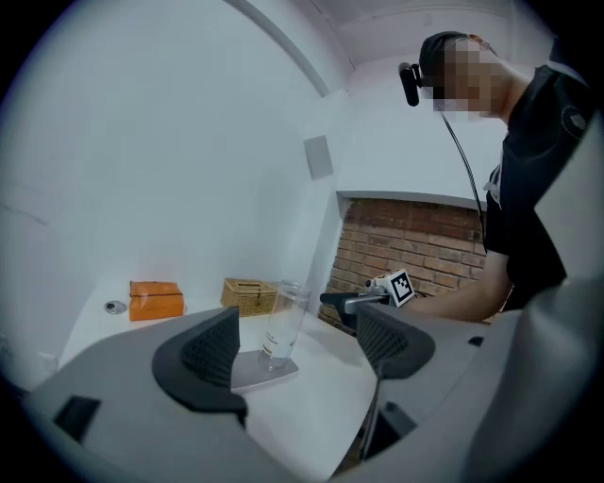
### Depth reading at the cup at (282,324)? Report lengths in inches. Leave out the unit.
10.2

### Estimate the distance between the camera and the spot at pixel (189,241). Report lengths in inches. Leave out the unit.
16.2

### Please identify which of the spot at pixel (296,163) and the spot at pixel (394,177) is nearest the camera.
spot at pixel (394,177)

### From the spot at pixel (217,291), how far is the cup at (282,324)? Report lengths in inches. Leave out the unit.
15.6

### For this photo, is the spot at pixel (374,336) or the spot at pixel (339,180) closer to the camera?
spot at pixel (374,336)

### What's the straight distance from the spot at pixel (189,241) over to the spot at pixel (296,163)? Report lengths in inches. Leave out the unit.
24.5

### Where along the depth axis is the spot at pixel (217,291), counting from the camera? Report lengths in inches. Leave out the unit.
20.1

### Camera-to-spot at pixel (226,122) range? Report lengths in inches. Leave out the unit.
16.0

